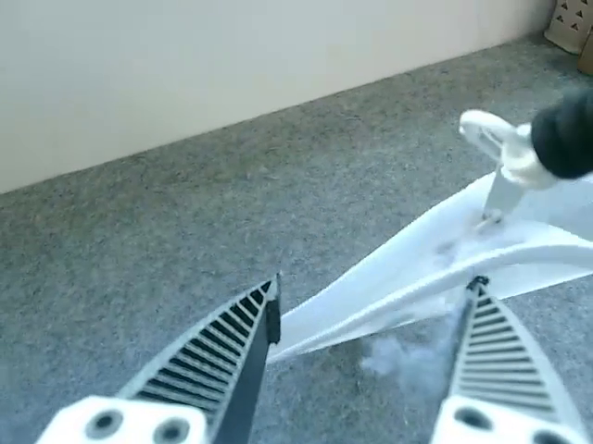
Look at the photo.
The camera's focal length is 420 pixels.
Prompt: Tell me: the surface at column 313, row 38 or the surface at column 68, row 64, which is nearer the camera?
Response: The surface at column 68, row 64.

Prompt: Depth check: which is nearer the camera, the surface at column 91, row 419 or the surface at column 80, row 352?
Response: The surface at column 91, row 419.

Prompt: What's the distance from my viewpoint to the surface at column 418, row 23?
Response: Roughly 524 mm.

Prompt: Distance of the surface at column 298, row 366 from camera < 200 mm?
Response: No.

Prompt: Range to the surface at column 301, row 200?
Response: Roughly 421 mm.

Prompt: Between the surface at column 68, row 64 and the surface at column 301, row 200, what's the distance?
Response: Roughly 262 mm.

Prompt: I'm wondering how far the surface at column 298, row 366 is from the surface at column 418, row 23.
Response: Roughly 440 mm.

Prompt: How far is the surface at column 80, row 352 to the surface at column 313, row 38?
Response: Roughly 399 mm.

